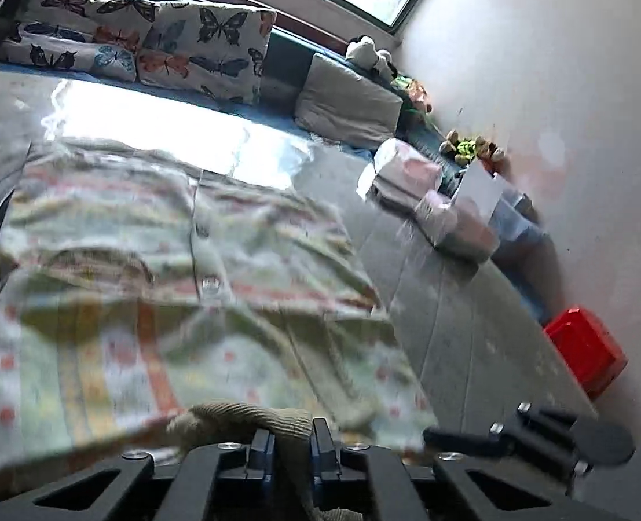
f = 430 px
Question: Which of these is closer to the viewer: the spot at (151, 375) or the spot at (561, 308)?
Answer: The spot at (151, 375)

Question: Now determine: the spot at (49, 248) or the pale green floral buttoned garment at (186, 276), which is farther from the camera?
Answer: The pale green floral buttoned garment at (186, 276)

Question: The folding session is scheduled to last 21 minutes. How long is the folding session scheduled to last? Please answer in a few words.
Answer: 21 minutes

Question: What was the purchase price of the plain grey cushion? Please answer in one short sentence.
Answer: The price of the cushion cannot be determined from the photo.

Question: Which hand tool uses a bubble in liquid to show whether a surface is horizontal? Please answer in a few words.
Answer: A spirit level

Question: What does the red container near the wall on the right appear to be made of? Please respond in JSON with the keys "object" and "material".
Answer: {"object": "red container", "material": "plastic"}

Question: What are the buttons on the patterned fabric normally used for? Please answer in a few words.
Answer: Fastening the fabric closed

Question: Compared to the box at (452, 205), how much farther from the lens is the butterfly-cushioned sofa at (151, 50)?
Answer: About 0.98m

